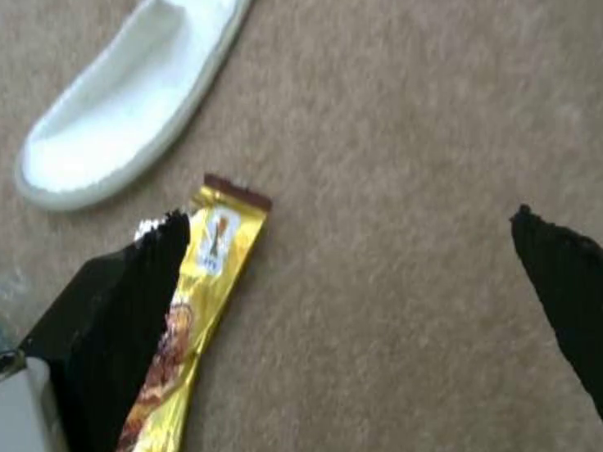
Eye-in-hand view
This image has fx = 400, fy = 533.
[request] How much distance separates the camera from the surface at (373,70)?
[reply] 28.8 centimetres
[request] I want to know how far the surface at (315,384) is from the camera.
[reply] 21.0 centimetres
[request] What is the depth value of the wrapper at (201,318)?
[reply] 21.6 centimetres
